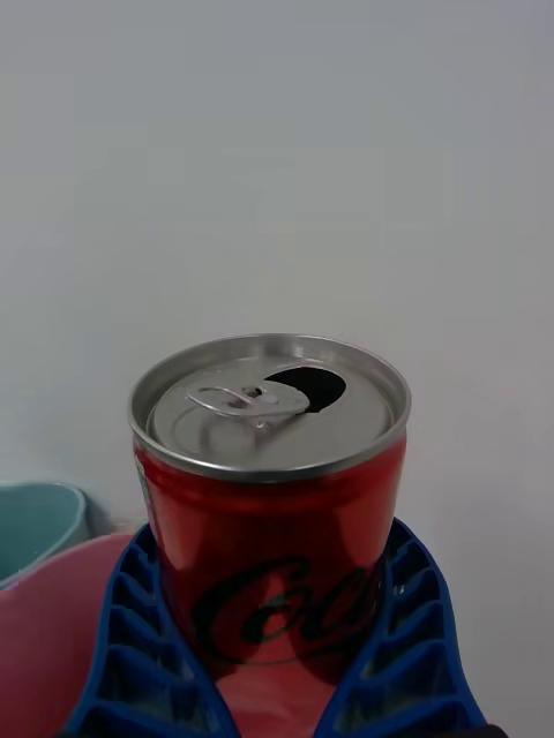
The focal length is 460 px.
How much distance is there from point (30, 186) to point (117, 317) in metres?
0.12

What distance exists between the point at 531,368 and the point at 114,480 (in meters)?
0.33

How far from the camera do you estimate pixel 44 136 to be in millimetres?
316

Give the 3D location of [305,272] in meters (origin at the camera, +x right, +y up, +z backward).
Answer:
(0.020, 0.060, -0.273)

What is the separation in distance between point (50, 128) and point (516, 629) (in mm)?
448

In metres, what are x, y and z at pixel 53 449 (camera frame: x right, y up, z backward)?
(-0.207, -0.073, -0.428)

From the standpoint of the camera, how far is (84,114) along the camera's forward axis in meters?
0.30

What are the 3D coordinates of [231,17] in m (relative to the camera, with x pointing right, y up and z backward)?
(-0.023, 0.200, -0.252)

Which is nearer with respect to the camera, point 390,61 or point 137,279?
point 390,61

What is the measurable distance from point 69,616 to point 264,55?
1.251 feet

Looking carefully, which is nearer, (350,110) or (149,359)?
(350,110)

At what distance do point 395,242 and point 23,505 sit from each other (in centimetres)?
41.4

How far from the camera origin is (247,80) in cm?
25.8

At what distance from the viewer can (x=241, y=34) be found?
25.2cm

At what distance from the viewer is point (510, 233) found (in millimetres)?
233

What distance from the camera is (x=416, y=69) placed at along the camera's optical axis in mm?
229

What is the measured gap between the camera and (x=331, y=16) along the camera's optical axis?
0.23m

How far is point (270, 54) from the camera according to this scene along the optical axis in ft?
0.82

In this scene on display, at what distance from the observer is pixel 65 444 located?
41.4cm

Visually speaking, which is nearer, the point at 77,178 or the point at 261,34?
the point at 261,34

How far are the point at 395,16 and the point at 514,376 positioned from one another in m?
0.20
